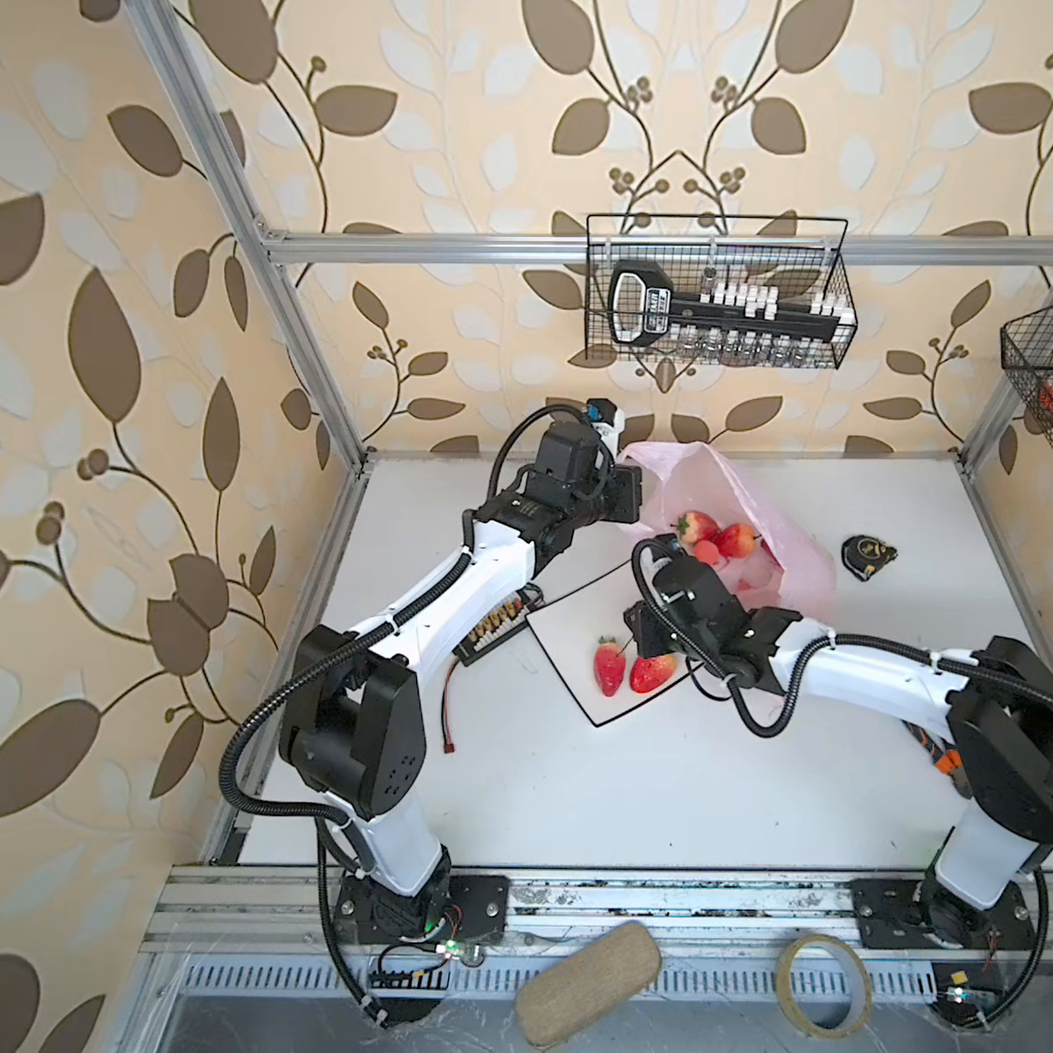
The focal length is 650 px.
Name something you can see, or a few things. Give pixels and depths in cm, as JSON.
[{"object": "black socket set tool", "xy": [644, 303], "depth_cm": 85.6}, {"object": "black tape measure", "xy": [863, 555], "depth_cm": 104.5}]
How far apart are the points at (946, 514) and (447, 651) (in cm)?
95.7
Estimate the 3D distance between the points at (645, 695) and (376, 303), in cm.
73.6
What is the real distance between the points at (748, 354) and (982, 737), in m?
0.595
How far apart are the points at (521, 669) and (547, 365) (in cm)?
51.4
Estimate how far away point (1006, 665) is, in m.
0.484
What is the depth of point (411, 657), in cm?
48.0
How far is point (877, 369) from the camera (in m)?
1.115
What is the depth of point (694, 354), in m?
0.907
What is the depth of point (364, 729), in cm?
46.1
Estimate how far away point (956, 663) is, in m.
0.500
